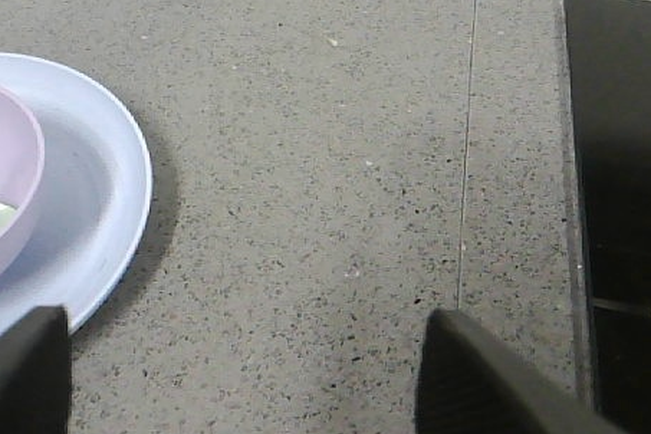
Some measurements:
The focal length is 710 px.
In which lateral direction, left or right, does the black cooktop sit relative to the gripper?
right
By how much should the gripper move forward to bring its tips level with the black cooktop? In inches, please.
14
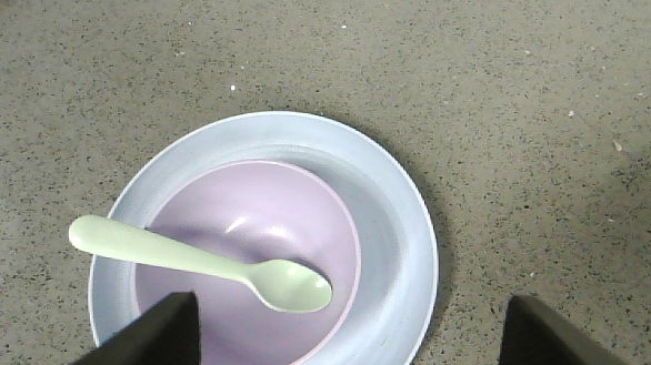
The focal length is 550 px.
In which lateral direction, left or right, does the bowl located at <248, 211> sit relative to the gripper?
left
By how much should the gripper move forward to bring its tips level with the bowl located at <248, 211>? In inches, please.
10
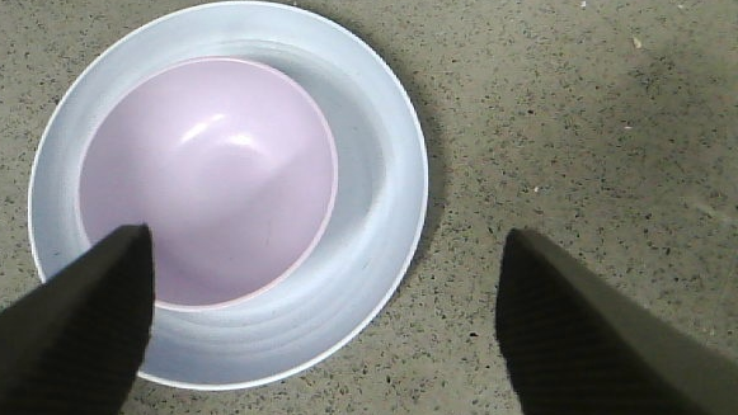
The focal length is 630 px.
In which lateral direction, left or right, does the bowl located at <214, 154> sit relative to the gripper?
left
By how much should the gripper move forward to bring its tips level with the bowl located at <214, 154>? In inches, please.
10
